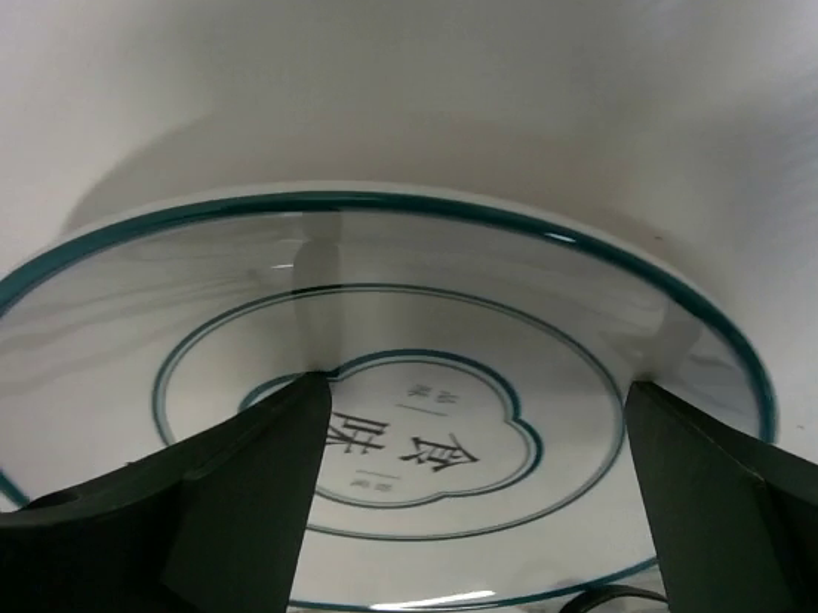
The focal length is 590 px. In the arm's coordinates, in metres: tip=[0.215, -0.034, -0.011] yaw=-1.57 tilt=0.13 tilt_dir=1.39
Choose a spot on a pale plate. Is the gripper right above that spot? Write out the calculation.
Pale plate: at (482, 336)
Spot straight below the gripper: (475, 386)
Gap right in the image ≈ 0.002 m
Gap up in the image ≈ 0.020 m
Image right, in the arm's axes = (cos(yaw), sin(yaw)) = (cos(-1.57), sin(-1.57)) = (0.001, -1.000)
Image up, in the arm's axes = (-sin(yaw), cos(yaw)) = (1.000, 0.001)
Move = gap right · image right + gap up · image up = 0.002 · (0.001, -1.000) + 0.020 · (1.000, 0.001) = (0.020, -0.002) m
New position = tip + move = (0.215, -0.034) + (0.020, -0.002) = (0.235, -0.036) m
Distance to move = √(0.020² + (-0.002)²) = 0.02010 m
Lined up (within 0.02 m)? 0.02010 ≥ 0.02, so no
